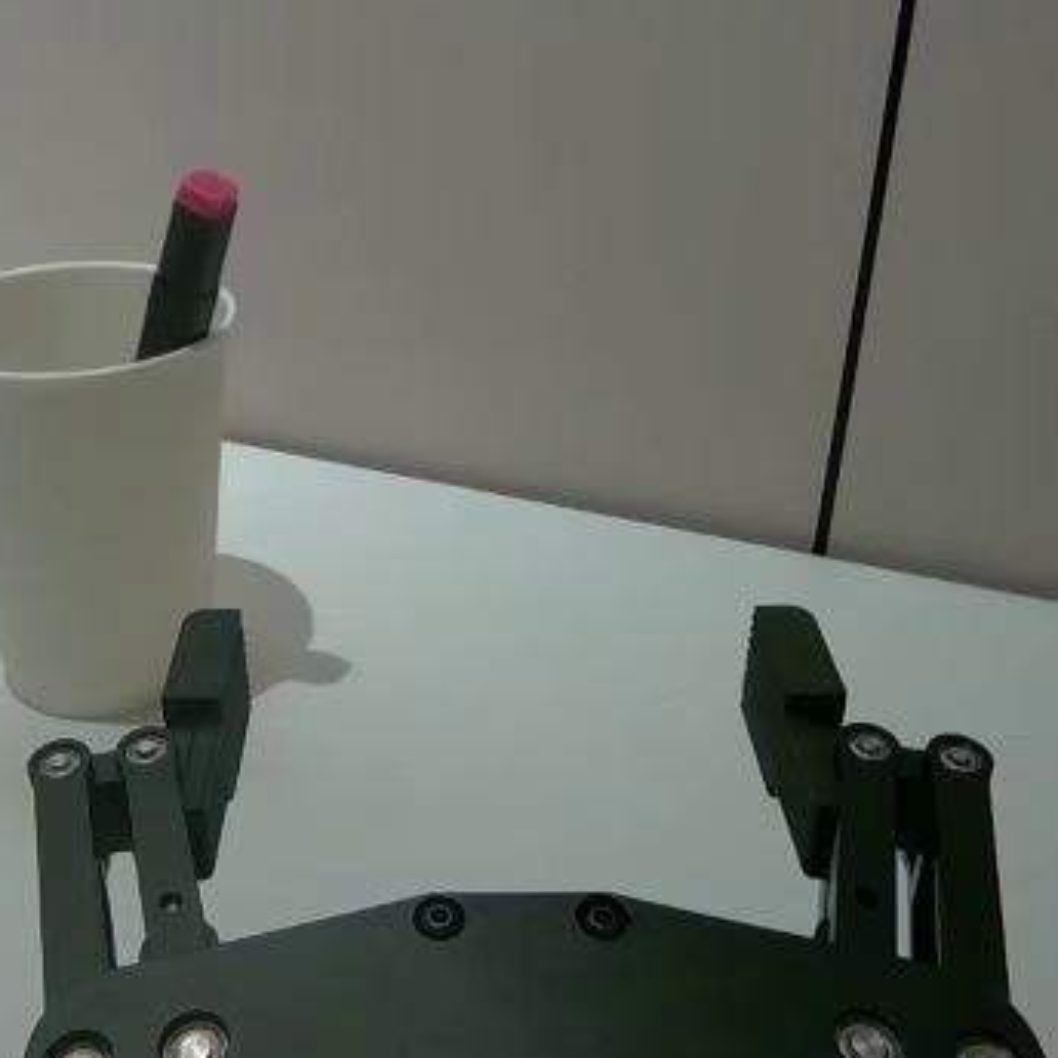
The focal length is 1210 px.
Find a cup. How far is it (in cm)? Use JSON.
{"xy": [78, 447], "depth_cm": 29.3}
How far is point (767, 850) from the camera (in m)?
0.305
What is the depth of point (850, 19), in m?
0.365
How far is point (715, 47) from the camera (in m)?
0.383
